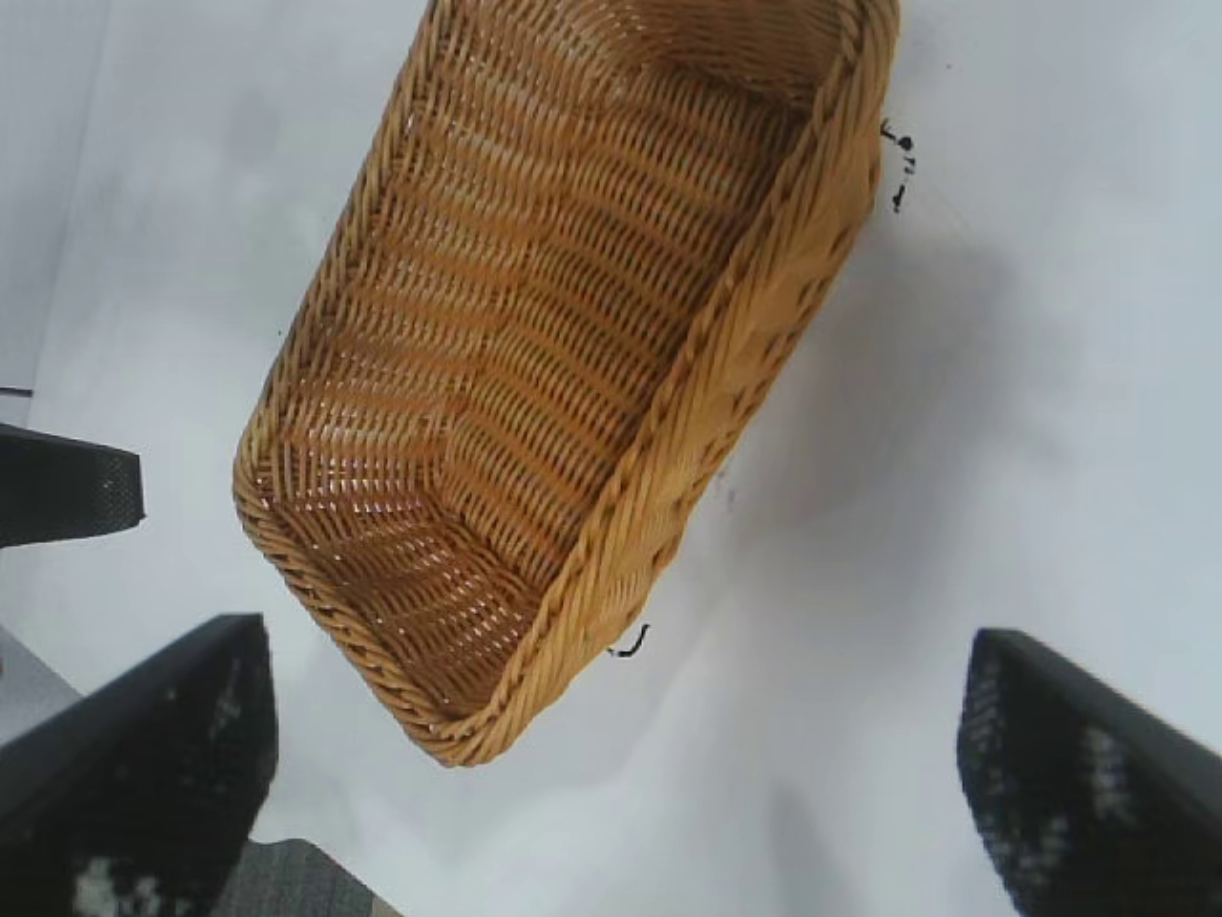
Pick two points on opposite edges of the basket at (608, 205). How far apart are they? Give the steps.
Physical span ≈ 17.7 cm
Edge pixels: (334, 233), (749, 417)
Apparent span = √((749 − 334)² + (417 − 233)²) = 454 px
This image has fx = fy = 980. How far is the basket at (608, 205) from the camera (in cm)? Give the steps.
Distance = focal length × physical span / apparent span = 980 × 17.7 / 454 = 38.2 cm
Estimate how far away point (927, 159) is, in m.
0.34
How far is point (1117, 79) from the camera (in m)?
0.31
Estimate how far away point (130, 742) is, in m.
0.09
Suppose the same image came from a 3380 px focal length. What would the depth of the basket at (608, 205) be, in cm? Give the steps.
Distance = focal length × physical span / apparent span = 3380 × 17.7 / 454 = 131.8 cm
